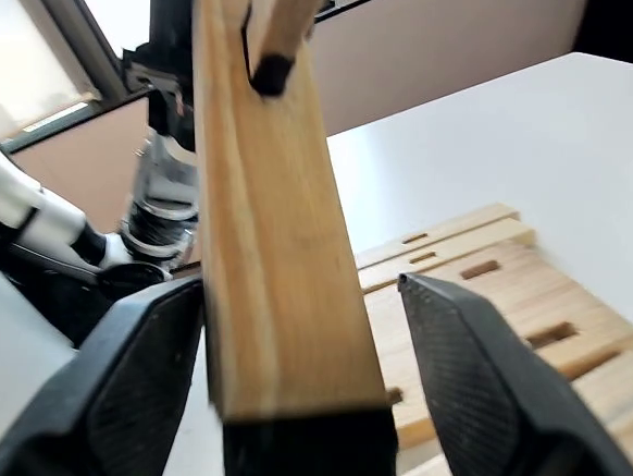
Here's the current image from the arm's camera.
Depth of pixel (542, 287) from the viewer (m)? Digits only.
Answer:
0.279
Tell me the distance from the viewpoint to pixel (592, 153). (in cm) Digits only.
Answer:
44.6
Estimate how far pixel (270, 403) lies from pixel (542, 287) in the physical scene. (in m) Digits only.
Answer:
0.292
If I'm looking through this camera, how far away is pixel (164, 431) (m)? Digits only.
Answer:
0.067
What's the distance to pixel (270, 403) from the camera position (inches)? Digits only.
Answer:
2.7
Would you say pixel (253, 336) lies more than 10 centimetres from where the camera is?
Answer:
No
